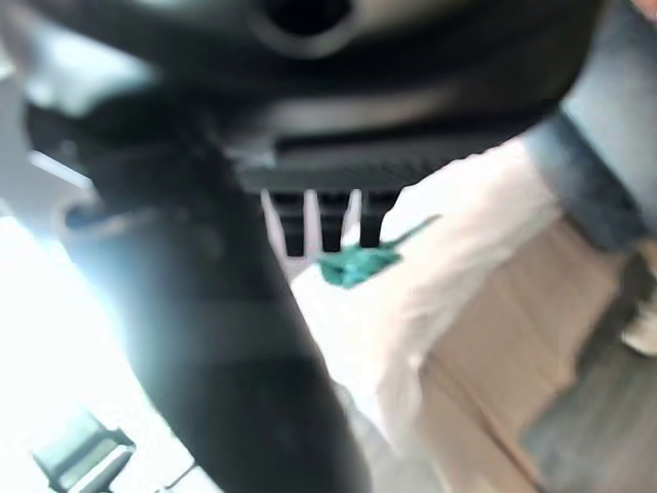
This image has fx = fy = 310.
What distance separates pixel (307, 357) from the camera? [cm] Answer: It's roughly 6.0 cm from the lens.
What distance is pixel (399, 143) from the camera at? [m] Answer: About 0.070 m from the camera.
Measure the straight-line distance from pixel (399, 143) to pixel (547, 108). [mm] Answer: 30 mm
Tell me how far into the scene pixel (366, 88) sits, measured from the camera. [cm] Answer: Its depth is about 5.8 cm.
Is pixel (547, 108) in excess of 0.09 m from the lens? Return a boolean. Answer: false
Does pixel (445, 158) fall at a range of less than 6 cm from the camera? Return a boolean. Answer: false
